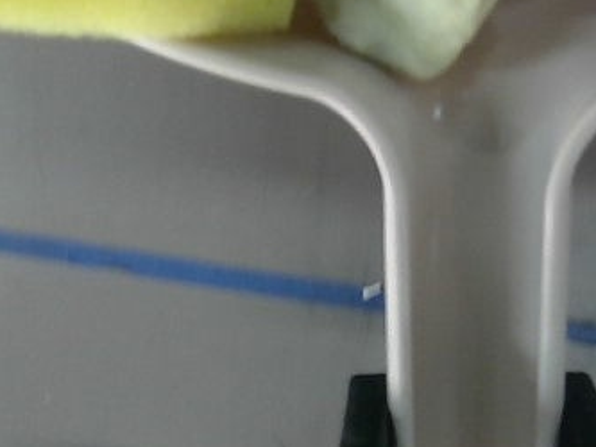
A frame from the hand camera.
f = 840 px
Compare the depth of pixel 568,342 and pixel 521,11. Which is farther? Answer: Pixel 568,342
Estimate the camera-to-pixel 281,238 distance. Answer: 12.7 inches
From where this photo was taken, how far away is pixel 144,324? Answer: 13.4 inches
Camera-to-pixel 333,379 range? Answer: 12.8 inches
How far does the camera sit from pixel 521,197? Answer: 6.4 inches
